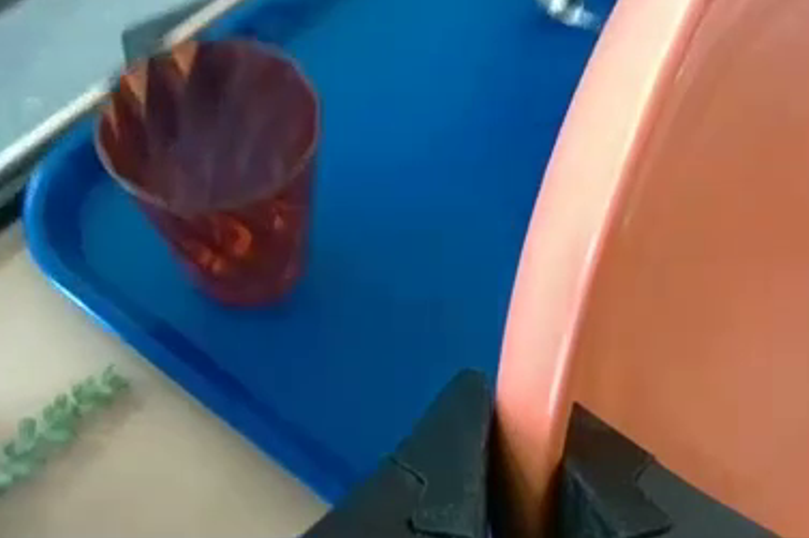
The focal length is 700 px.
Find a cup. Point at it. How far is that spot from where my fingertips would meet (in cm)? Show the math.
Where the fingertips would meet: pixel (500, 401), depth ≈ 11.0 cm
Cup: pixel (207, 129), depth ≈ 33.6 cm
Ahead = object depth - fingertip depth = 33.6 - 11.0 = 22.6 cm
Right of the fingertips ≈ -12.1 cm
Down from the fingertips ≈ -9.2 cm
Distance = √(ahead² + right² + down²) = √(22.6² + (-12.1)² + (-9.2)²) = 27.2 cm
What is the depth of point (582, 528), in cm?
6.7
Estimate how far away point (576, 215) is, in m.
0.078
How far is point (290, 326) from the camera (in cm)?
38.5
